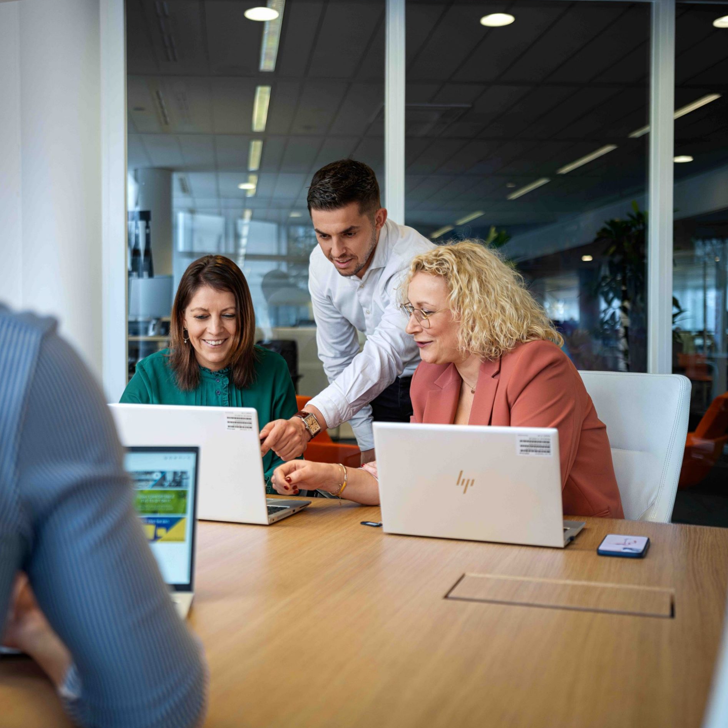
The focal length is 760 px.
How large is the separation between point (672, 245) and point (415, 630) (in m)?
3.66

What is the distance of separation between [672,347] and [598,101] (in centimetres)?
144

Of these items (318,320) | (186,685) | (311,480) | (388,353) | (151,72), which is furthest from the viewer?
(151,72)

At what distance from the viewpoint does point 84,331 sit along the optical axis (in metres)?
3.92

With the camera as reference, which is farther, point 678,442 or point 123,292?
point 123,292

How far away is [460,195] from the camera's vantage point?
4149 mm

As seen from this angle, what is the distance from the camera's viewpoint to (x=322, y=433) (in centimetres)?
351

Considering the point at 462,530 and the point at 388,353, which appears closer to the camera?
the point at 462,530

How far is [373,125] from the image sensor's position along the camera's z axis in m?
4.15

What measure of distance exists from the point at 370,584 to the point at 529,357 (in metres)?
0.89

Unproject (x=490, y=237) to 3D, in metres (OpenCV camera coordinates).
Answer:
(0.70, -0.70, 4.18)

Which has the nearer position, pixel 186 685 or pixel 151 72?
pixel 186 685

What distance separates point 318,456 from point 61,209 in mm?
1844

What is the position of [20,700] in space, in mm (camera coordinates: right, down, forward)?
(-411, 402, 909)

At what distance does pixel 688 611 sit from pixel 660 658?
0.21 m

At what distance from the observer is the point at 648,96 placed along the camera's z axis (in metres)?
4.22

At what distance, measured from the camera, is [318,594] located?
4.26 feet

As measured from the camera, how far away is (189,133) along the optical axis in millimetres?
4081

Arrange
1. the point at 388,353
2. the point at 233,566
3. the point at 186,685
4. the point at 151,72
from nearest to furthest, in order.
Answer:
the point at 186,685, the point at 233,566, the point at 388,353, the point at 151,72

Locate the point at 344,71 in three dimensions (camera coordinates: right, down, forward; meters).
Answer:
(-0.10, -1.59, 4.12)

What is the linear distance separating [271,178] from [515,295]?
2.26 metres

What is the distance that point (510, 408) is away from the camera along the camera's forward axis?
201 cm

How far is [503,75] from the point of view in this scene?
13.7 ft
